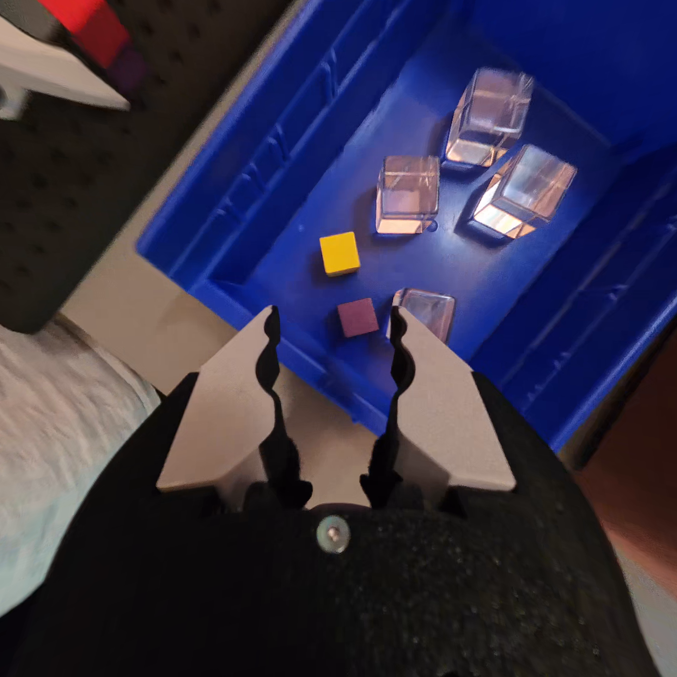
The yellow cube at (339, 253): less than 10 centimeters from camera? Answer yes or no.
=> no
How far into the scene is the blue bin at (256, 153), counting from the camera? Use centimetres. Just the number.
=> 14.9
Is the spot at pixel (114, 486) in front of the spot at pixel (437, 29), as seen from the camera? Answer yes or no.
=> yes
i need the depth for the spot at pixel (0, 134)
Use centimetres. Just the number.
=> 20.0
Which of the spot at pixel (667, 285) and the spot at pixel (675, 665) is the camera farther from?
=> spot at pixel (675, 665)
